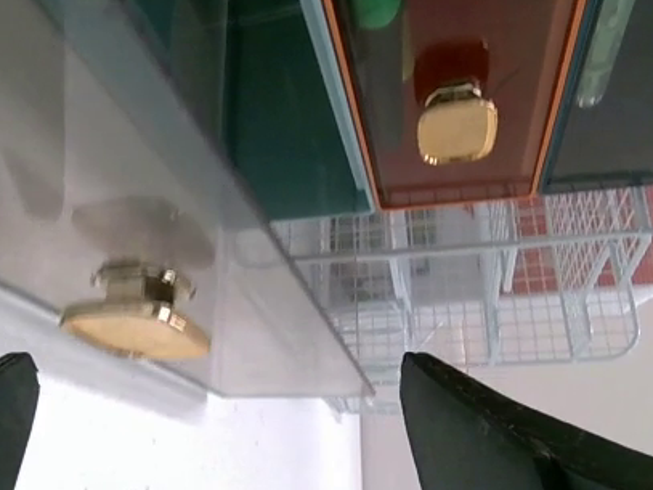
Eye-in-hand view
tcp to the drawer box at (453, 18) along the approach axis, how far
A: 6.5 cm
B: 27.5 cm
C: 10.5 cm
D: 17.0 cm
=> C
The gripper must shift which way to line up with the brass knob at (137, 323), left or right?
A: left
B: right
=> A
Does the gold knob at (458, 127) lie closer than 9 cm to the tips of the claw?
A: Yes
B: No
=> B
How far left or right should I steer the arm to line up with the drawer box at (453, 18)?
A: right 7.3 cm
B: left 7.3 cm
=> A
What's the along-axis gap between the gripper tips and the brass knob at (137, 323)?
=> 0.9 cm
